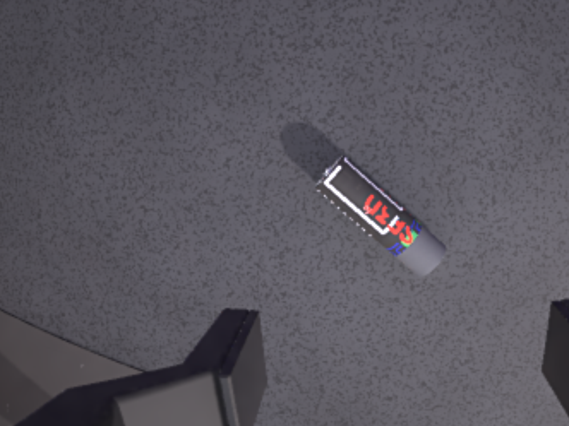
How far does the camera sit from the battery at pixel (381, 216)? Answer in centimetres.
22.4 centimetres
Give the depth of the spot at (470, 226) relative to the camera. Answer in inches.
9.4 inches
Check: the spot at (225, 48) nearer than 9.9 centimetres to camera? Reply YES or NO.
NO
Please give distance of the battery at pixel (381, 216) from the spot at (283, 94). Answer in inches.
3.1 inches
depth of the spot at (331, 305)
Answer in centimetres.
26.3 centimetres
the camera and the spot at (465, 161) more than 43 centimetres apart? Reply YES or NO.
NO
